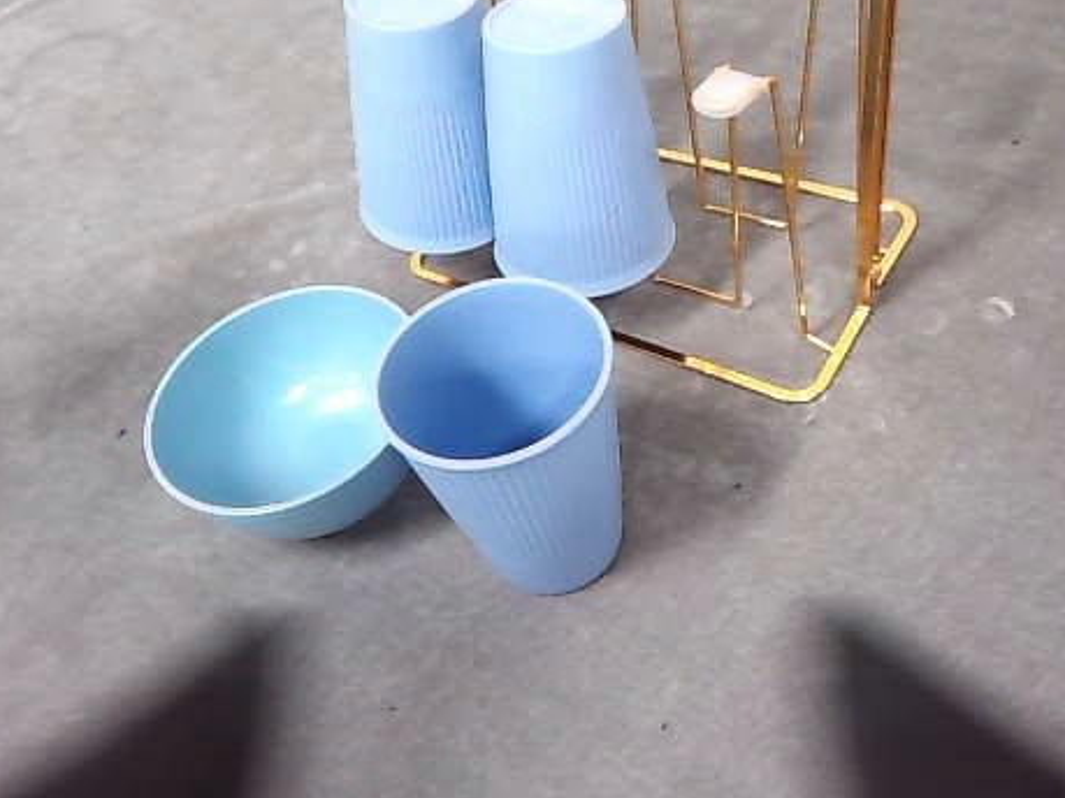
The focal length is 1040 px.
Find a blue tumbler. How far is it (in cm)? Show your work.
Position in the image: (583, 221)
Endpoints: (488, 145), (652, 135)
Apparent size = sqrt((652 - 488)^2 + (145 - 135)^2) = 164 px
True size ≈ 6.7 cm
Depth = focal length * true size / apparent size = 1040 * 6.7 / 164 = 42.5 cm
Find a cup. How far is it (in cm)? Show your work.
Position in the image: (495, 379)
Endpoints: (489, 282), (509, 578)
Apparent size = sqrt((509 - 489)^2 + (578 - 282)^2) = 297 px
True size ≈ 11.2 cm
Depth = focal length * true size / apparent size = 1040 * 11.2 / 297 = 39.2 cm
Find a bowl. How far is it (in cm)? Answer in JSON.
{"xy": [263, 434], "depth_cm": 47.3}
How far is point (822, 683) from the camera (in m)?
0.098
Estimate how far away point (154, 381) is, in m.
0.533
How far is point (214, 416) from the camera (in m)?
0.462
